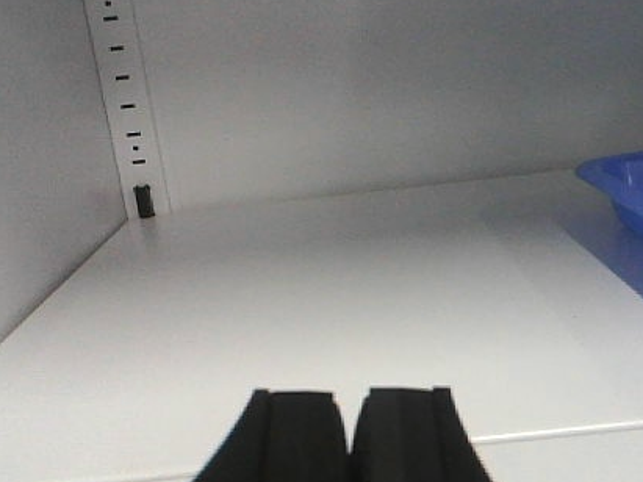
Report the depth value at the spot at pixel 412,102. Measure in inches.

21.4 in

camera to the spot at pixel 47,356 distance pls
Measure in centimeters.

32.3 cm

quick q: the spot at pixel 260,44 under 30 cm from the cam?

no

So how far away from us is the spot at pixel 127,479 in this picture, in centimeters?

22.7 cm

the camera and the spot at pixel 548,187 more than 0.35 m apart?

yes

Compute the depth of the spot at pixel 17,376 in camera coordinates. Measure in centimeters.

30.7 cm

